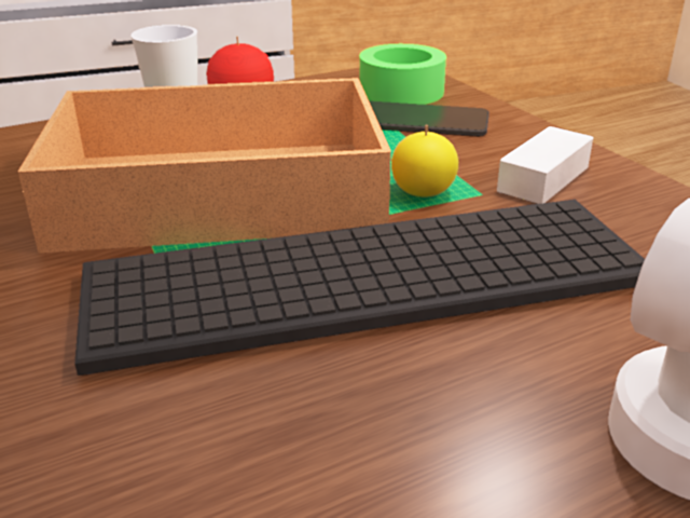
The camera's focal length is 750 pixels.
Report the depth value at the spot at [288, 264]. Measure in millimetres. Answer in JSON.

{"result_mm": 584}

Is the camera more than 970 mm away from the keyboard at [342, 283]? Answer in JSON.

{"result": false}

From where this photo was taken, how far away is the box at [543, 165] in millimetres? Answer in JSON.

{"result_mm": 700}

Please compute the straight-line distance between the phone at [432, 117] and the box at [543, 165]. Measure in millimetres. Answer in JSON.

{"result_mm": 217}

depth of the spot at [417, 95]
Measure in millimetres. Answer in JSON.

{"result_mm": 937}

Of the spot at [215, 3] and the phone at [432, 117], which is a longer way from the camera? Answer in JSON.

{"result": "spot at [215, 3]"}

